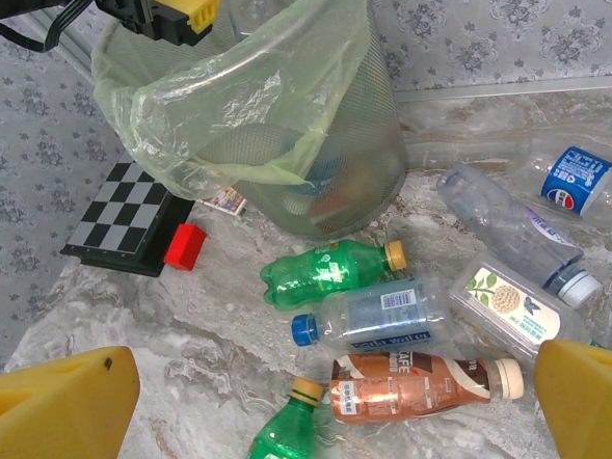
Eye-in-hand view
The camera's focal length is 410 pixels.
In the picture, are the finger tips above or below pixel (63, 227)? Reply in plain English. In the picture, the finger tips are below pixel (63, 227).
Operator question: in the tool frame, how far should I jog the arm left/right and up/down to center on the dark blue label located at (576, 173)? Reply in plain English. Move 0.234 meters to the right and 0.061 meters down.
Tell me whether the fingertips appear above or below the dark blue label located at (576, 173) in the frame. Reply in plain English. In the frame, the fingertips are below the dark blue label located at (576, 173).
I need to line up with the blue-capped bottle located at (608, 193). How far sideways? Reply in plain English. 0.258 meters to the right, roughly.
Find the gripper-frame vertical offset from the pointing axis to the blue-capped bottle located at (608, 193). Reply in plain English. Move 0.074 meters down.
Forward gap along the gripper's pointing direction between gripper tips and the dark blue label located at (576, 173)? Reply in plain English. Roughly 0.294 meters ahead of the tips.
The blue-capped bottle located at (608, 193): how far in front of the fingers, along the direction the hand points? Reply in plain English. It's 0.275 meters.
